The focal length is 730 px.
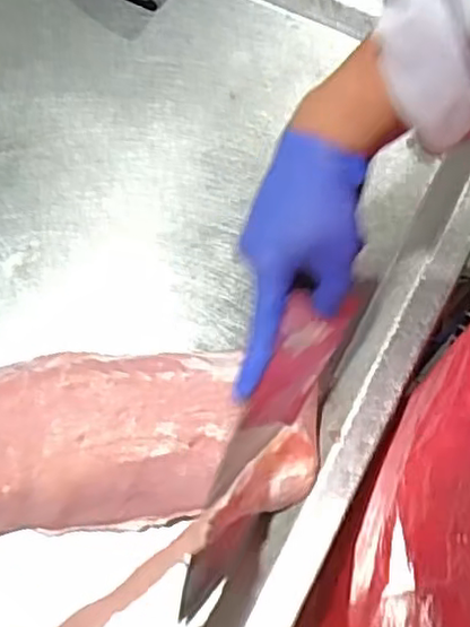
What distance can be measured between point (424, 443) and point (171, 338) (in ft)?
0.802

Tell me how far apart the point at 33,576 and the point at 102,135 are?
0.364 meters

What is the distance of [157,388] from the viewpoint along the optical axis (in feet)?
1.665

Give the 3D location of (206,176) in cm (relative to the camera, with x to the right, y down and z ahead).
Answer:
(-2.5, -11.9, 62.4)

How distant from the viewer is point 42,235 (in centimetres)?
60.5

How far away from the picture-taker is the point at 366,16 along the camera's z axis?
26.32 inches

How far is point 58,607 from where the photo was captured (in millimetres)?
506

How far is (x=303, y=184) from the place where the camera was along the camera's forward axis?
44.5cm

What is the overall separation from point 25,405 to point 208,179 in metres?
0.246

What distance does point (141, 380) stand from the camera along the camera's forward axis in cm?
51.1

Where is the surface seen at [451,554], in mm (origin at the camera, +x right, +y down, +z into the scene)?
(88, 97, 305)

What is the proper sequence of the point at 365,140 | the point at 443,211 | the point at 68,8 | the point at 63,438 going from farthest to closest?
the point at 68,8
the point at 443,211
the point at 63,438
the point at 365,140

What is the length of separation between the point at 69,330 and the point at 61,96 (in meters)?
0.227

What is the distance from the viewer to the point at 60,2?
687 mm

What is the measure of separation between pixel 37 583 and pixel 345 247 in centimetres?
30.8

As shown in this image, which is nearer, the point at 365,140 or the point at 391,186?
the point at 365,140

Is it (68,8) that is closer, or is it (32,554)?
(32,554)

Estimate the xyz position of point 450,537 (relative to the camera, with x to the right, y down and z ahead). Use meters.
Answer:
(0.089, 0.092, 0.310)

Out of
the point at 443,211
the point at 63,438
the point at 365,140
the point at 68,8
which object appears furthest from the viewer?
the point at 68,8

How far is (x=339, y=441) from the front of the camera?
52.1 cm

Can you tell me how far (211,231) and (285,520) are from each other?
0.779 ft

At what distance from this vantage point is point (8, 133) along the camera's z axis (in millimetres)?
644

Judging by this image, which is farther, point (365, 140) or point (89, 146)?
point (89, 146)
